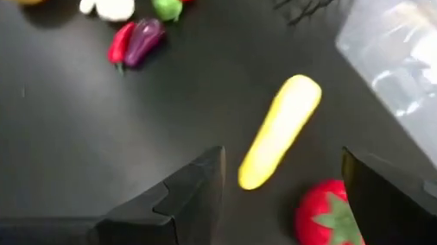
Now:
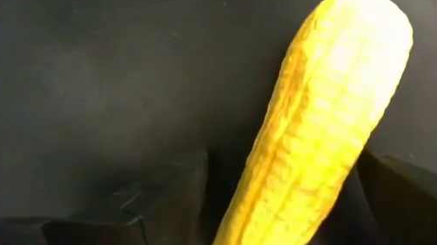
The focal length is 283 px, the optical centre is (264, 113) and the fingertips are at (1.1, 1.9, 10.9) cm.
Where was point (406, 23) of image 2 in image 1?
[317, 88]
